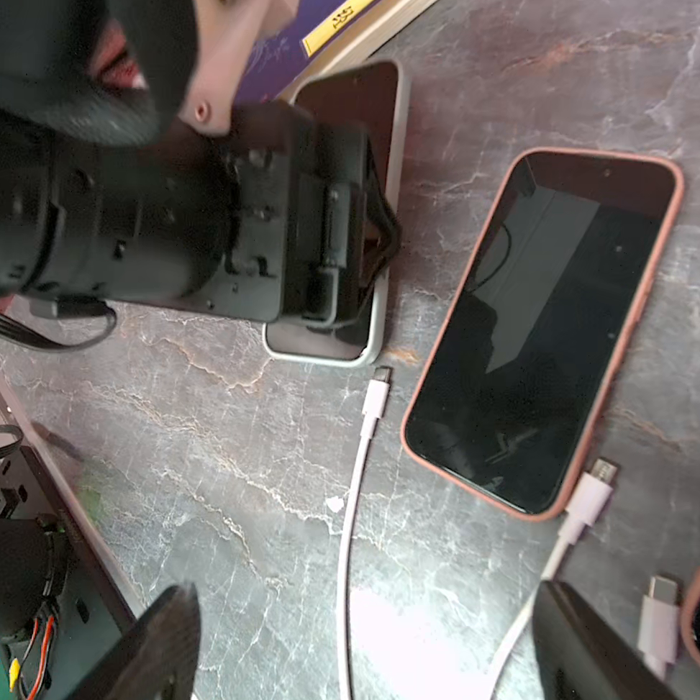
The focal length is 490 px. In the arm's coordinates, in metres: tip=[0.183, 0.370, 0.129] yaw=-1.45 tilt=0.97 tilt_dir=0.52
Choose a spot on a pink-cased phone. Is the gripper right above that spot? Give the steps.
Pink-cased phone: pixel (544, 334)
Going straight down, the gripper lands at: (510, 588)
Error right in the image ≈ 0.027 m
Error up in the image ≈ 0.092 m
Image right, in the arm's axes = (cos(yaw), sin(yaw)) = (cos(-1.45), sin(-1.45)) = (0.121, -0.993)
Image up, in the arm's axes = (-sin(yaw), cos(yaw)) = (0.993, 0.121)
Move = error right × image right + error up × image up = 0.027 × (0.121, -0.993) + 0.092 × (0.993, 0.121) = (0.095, -0.016) m
New position = tip + move = (0.183, 0.370) + (0.095, -0.016) = (0.278, 0.354) m
Length of the move = √(0.095² + (-0.016)²) = 0.096 m
Lined up (within 0.02 m)? 0.096 ≥ 0.02, so no
